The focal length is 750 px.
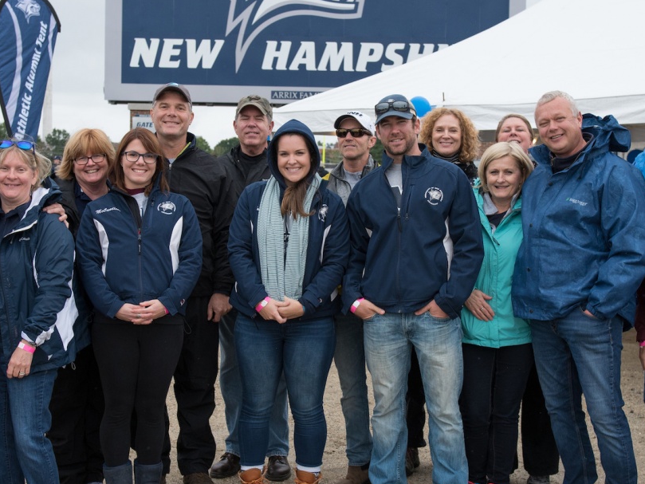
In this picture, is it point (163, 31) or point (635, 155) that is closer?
point (635, 155)

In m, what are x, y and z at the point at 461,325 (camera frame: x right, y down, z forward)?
(0.68, 0.41, 3.71)

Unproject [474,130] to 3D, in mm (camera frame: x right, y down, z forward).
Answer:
(879, -646, 4385)

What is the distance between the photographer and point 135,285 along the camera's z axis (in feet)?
11.4

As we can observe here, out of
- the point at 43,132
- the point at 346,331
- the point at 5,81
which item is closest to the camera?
the point at 346,331

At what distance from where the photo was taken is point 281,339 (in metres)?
3.71

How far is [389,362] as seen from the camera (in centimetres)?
361

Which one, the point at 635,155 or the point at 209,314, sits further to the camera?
the point at 635,155

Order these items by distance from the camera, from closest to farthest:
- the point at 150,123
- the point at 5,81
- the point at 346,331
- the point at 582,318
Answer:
1. the point at 582,318
2. the point at 346,331
3. the point at 5,81
4. the point at 150,123

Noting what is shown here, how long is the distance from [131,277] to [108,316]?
0.20 m

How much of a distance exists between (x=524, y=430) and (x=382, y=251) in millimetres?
1370

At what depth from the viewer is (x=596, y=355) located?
133 inches

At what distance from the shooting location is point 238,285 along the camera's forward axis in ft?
12.0

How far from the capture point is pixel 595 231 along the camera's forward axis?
342 cm

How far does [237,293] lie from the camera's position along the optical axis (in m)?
3.72

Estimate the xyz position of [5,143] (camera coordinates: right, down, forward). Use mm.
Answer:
(-1444, -447, 3352)

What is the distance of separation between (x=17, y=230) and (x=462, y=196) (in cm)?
200

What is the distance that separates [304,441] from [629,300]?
5.39 feet

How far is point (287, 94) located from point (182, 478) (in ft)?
39.1

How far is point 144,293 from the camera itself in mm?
3477

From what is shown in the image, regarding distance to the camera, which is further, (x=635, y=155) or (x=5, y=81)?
(x=5, y=81)

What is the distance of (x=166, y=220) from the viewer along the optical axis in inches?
141

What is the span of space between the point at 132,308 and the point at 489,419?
1.85m
